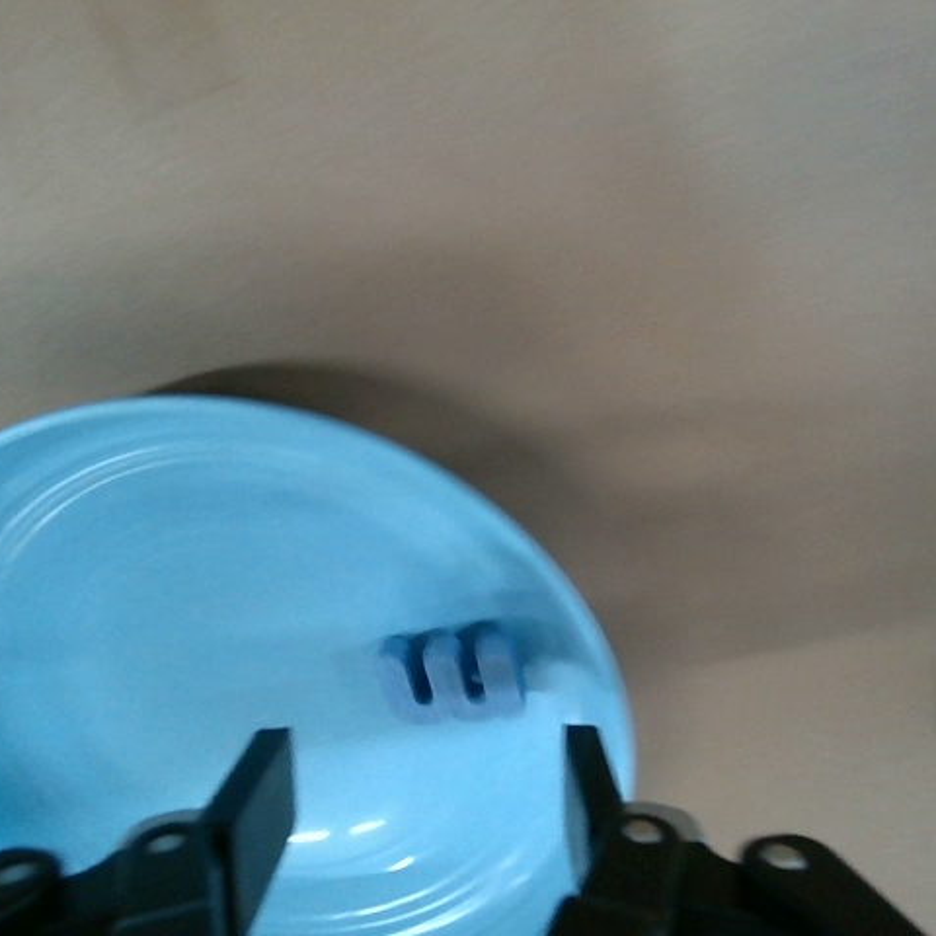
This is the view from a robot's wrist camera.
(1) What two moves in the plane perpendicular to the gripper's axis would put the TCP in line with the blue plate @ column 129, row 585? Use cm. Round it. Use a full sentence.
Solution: The gripper is lined up with the blue plate once it moves 8 cm to the left and 3 cm up.
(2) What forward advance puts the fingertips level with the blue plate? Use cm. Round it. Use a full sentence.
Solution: The approach-axis offset between the TCP and the blue plate is 3 cm.
